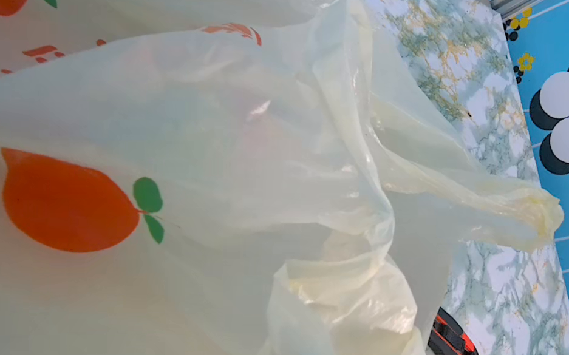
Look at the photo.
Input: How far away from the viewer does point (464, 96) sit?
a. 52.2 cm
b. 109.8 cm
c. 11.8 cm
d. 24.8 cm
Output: a
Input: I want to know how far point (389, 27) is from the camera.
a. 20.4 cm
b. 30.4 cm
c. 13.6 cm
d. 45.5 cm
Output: d
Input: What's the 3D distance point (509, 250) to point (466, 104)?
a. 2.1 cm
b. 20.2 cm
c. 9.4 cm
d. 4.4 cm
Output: b
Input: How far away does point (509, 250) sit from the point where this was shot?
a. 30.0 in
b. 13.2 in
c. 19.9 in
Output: c
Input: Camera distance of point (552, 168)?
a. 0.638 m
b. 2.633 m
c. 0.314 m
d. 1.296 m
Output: a
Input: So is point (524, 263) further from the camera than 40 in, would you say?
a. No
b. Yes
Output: a
